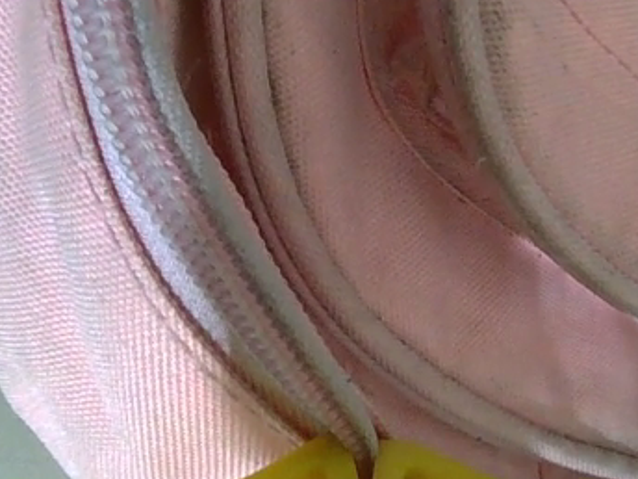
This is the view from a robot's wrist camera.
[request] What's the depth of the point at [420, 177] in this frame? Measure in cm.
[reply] 12.4
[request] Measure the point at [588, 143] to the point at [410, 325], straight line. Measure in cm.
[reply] 4.8
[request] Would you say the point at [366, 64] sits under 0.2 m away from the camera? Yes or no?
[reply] Yes
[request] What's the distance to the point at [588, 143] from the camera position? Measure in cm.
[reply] 13.1
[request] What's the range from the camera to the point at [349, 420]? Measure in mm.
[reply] 88
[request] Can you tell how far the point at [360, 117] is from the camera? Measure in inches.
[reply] 4.6
